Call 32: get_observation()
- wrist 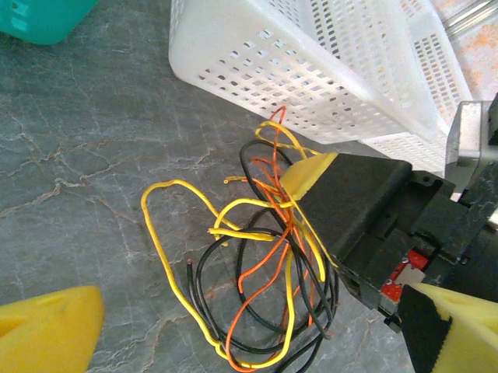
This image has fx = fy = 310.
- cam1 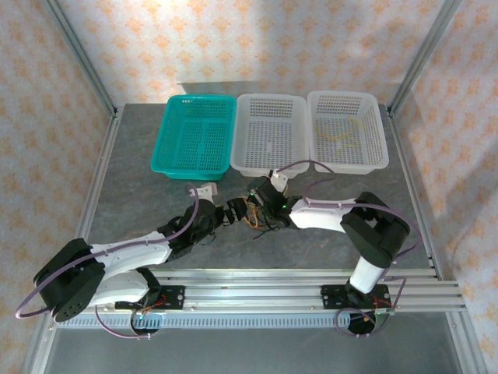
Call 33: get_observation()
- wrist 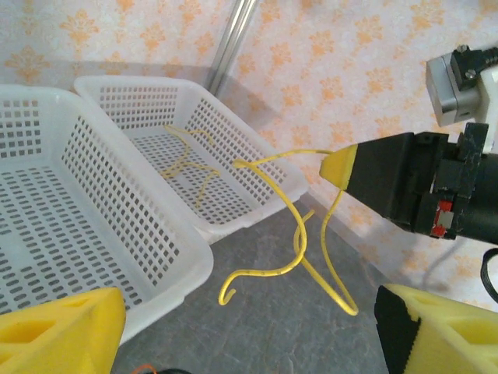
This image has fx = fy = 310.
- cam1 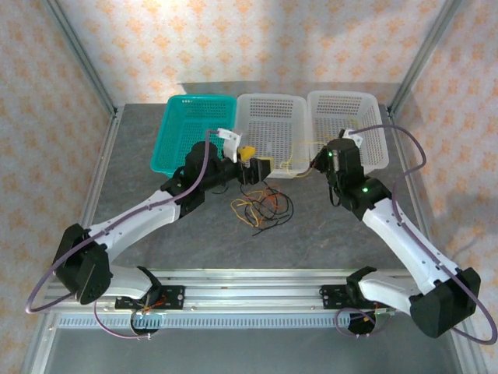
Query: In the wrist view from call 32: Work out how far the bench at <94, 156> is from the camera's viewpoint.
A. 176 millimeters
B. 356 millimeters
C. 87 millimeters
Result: A
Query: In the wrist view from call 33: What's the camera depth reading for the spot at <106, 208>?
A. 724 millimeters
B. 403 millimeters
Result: B
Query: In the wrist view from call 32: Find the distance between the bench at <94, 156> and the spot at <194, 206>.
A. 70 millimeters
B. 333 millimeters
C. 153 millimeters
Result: A
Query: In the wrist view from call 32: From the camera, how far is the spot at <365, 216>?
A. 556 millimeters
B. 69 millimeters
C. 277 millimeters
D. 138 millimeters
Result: D
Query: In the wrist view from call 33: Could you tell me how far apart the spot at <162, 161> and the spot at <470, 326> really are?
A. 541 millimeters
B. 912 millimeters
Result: A
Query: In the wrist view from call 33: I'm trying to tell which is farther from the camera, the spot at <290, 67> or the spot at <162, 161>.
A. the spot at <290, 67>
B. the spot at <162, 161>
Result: A
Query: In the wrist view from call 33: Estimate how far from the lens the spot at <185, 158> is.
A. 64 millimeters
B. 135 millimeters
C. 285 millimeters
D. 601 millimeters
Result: D
